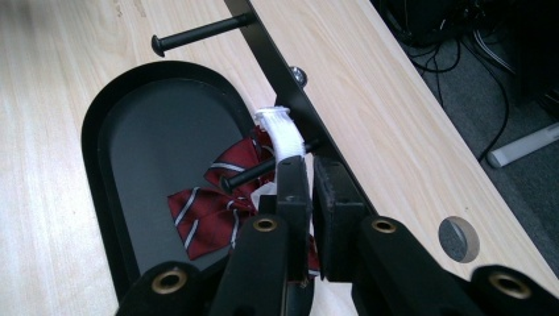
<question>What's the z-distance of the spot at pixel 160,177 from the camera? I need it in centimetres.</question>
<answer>27.9 cm</answer>
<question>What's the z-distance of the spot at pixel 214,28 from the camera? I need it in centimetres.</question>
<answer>12.3 cm</answer>
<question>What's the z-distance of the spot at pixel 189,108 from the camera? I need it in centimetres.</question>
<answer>31.0 cm</answer>
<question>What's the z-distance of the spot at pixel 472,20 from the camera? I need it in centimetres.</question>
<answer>127.3 cm</answer>
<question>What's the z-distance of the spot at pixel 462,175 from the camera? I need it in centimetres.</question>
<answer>33.7 cm</answer>
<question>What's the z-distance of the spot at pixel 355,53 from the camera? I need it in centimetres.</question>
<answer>38.0 cm</answer>
